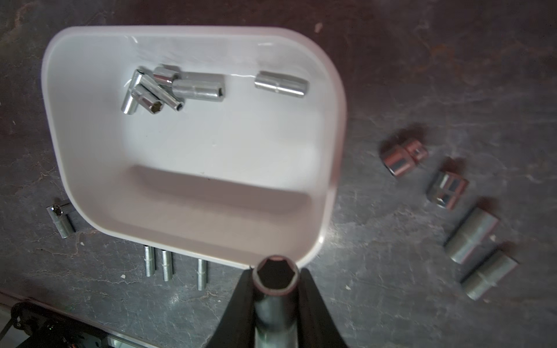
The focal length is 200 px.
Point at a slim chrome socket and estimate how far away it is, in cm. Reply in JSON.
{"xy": [281, 83], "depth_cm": 17.8}
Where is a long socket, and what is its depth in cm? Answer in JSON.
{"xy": [148, 264], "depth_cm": 26.7}
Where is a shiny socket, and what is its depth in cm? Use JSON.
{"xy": [480, 222], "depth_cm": 16.3}
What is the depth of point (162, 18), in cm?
19.3
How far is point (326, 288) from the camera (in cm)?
22.8
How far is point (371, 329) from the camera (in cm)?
22.8
